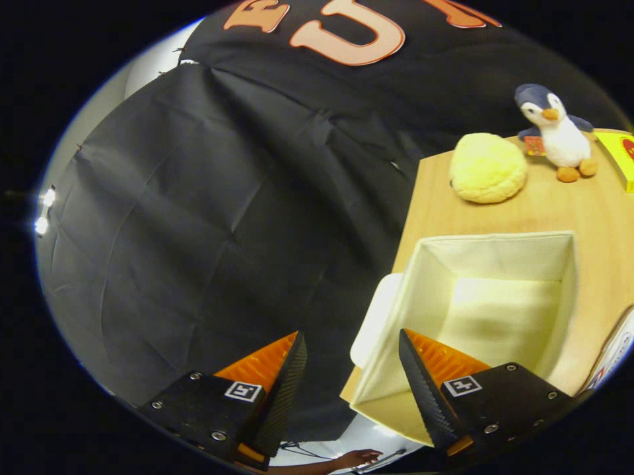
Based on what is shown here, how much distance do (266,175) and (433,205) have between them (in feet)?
1.84

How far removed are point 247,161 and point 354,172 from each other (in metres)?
0.43

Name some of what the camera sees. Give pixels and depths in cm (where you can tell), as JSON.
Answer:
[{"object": "blue-and-white penguin soft toy", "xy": [557, 135]}, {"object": "cream fabric storage box", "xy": [411, 316], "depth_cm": 23.4}, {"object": "light wooden table", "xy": [605, 224]}, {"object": "fluffy yellow round plush", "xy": [487, 167], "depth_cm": 26.5}, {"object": "yellow flat carton", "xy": [631, 160]}]

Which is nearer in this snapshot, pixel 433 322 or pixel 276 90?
pixel 433 322

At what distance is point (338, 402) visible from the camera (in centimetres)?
76.3

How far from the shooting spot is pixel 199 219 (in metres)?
0.64

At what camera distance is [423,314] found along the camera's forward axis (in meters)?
0.25

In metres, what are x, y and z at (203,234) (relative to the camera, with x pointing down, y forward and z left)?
(-0.015, 0.646, 0.374)

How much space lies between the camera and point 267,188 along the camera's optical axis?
2.425ft

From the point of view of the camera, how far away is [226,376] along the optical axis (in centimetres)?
7.9

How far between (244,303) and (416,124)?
3.181ft

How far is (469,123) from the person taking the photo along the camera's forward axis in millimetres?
493

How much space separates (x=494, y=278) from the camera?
0.24 meters

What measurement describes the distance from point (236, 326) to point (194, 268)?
0.26 m

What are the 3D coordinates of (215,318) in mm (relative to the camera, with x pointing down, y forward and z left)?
(306, 632, 354)

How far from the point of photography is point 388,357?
0.21 meters

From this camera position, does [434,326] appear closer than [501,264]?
No

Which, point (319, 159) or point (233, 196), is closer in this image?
point (233, 196)
